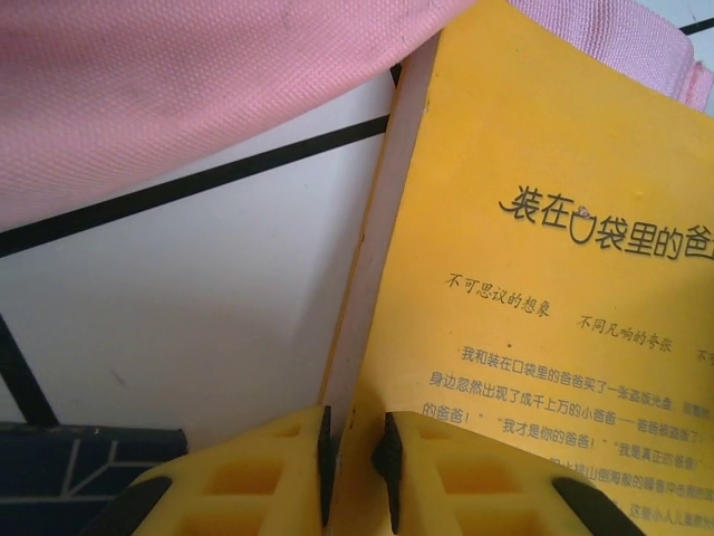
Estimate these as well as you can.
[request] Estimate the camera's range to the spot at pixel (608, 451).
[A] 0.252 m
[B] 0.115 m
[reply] B
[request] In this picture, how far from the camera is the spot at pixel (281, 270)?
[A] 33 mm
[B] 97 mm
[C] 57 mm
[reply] B
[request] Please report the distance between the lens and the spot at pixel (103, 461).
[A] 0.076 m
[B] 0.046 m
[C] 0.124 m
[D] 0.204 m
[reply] A
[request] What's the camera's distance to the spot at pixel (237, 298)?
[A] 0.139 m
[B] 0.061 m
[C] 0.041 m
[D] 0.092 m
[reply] D
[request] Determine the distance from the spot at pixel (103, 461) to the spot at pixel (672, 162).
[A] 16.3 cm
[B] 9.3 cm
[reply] A
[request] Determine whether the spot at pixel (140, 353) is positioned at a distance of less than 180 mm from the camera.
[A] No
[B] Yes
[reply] B
